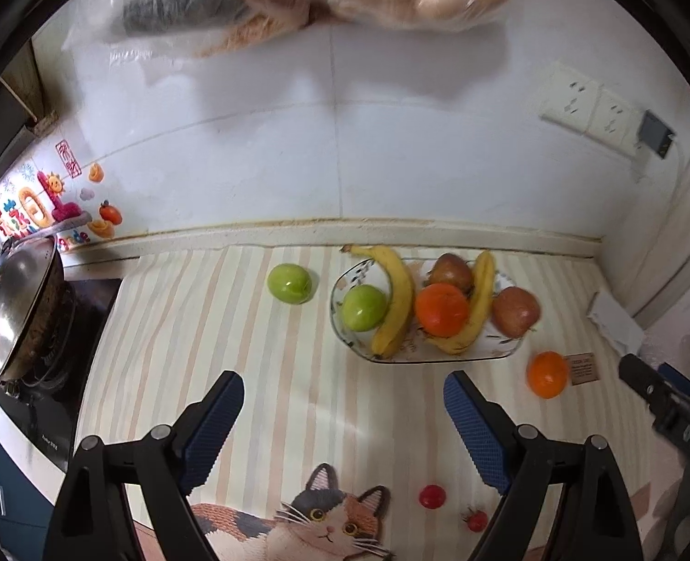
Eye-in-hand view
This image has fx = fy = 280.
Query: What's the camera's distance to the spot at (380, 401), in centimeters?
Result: It's roughly 30.8 cm from the lens.
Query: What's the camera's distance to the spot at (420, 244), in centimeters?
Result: It's roughly 44.8 cm from the lens.
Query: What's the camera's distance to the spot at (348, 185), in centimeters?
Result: It's roughly 37.9 cm from the lens.
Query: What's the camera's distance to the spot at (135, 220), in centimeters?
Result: It's roughly 41.4 cm from the lens.
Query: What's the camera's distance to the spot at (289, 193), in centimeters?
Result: It's roughly 39.1 cm from the lens.
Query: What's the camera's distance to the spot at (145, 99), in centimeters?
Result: It's roughly 23.7 cm from the lens.
